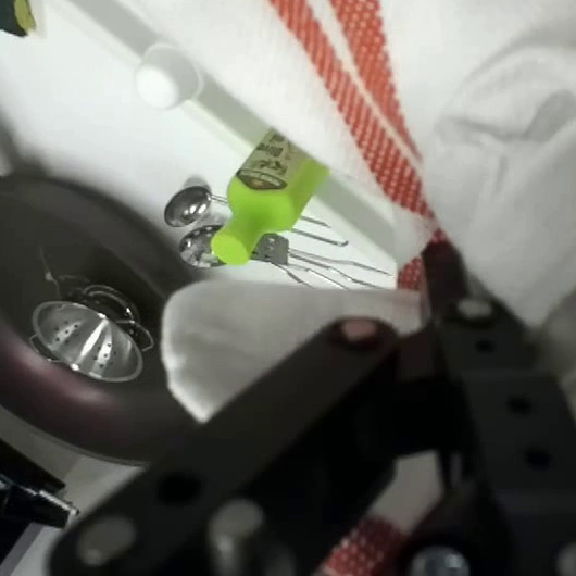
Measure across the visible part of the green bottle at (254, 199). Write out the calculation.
True size ~ 4.2 cm
Edges: (229, 181), (291, 227)
Size in the image = sqrt((291 - 229)**2 + (227 - 181)**2) = 77 px
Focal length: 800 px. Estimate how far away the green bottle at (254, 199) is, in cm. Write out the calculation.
Distance from the camera = focal length * true size / size in the image = 800 * 4.2 / 77 = 43.6 cm
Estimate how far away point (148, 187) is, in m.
0.600
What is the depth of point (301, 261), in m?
0.592
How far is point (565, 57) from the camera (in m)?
0.134
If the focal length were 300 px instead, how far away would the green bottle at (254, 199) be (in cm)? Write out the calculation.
Distance from the camera = focal length * true size / size in the image = 300 * 4.2 / 77 = 16.4 cm
